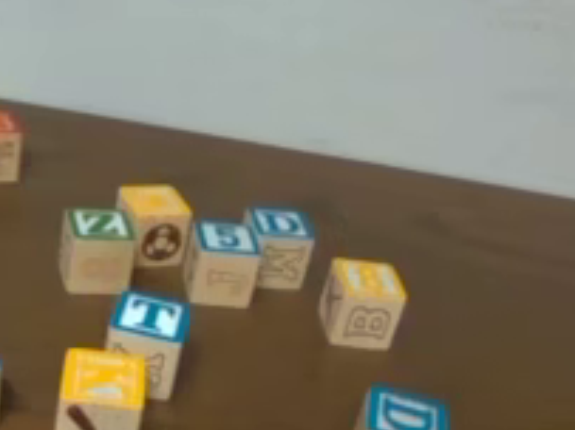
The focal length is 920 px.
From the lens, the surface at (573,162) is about 0.660 metres away.
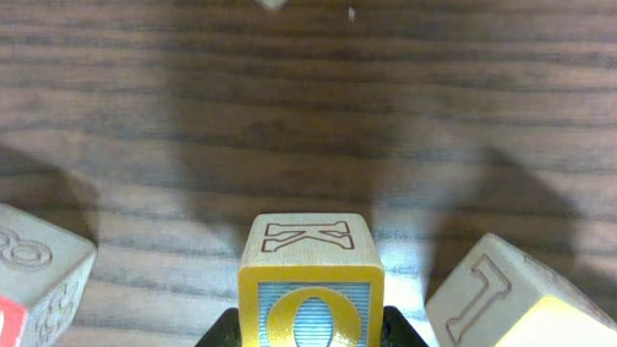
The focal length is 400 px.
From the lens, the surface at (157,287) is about 0.114 metres away.
